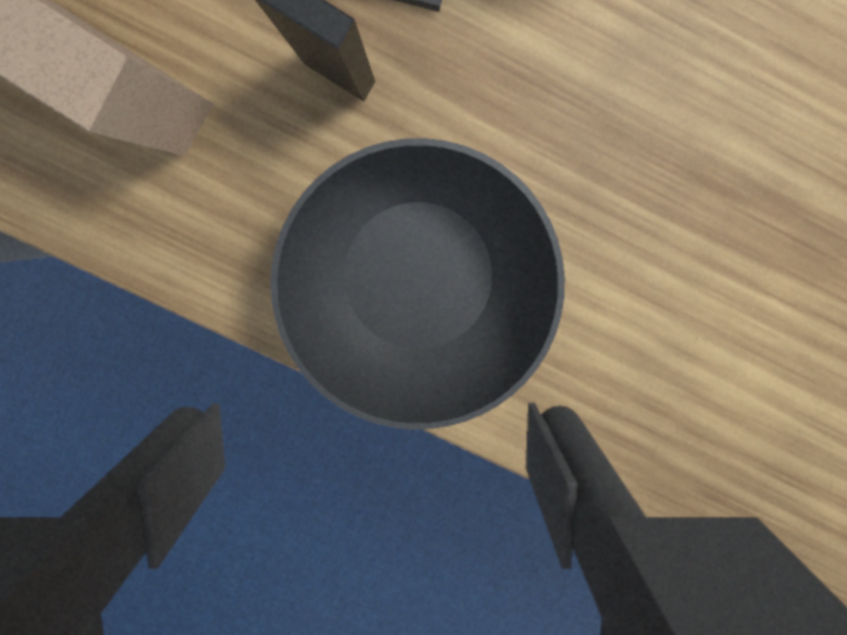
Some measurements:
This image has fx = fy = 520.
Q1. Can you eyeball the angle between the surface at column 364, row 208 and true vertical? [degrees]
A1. 48°

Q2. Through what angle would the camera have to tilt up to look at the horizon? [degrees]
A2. 79°

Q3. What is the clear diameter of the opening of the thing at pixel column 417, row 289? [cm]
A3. 12.3 cm

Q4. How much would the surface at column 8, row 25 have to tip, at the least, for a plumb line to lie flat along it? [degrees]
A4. 90°

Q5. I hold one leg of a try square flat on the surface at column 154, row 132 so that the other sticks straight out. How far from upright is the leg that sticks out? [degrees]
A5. 90°

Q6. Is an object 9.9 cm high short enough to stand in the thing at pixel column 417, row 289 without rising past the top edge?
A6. No

